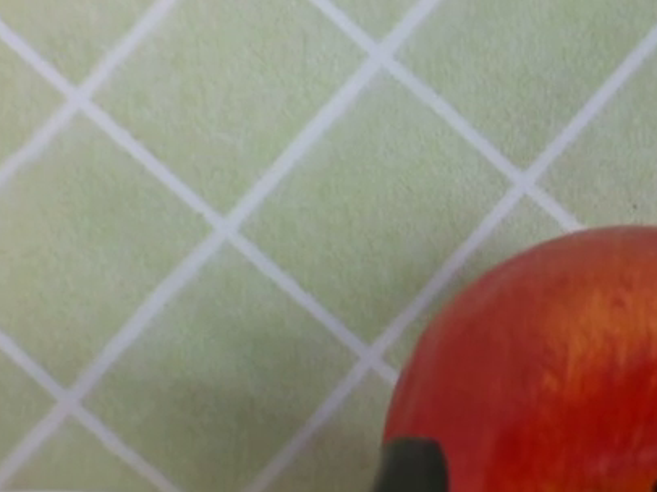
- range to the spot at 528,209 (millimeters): 200
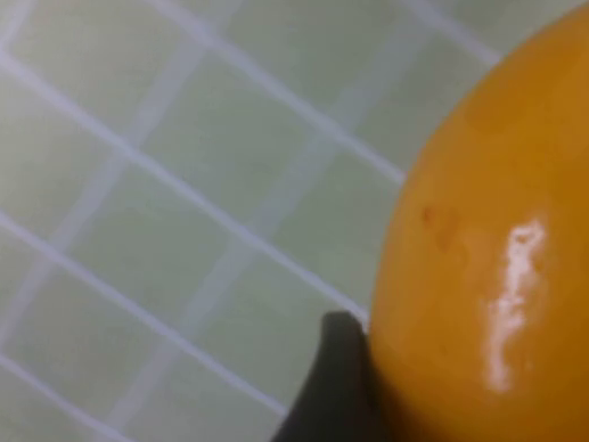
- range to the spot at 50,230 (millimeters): 227
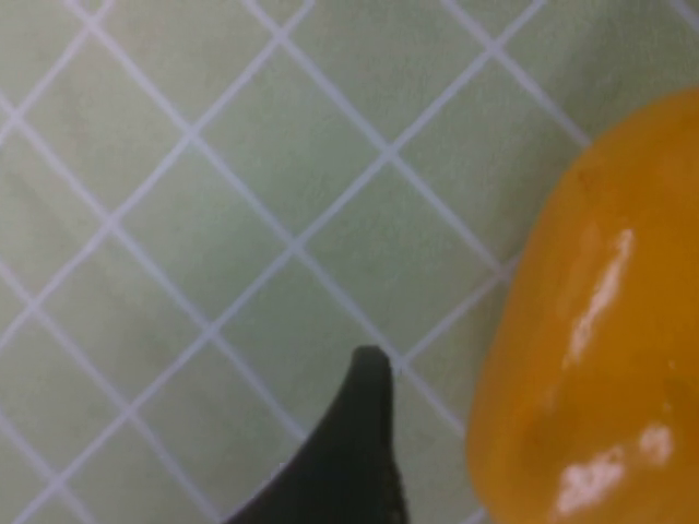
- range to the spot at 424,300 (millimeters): 214
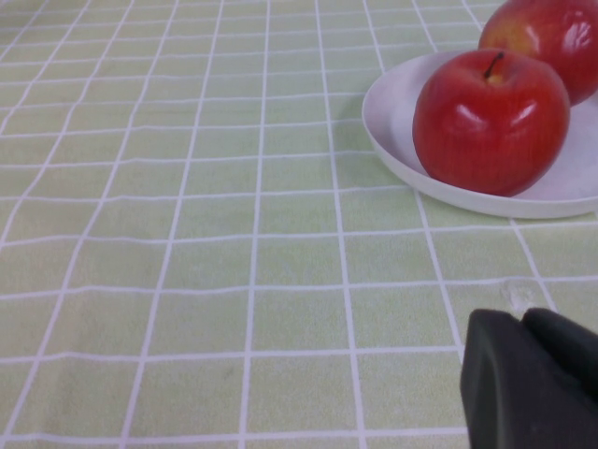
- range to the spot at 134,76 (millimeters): 477
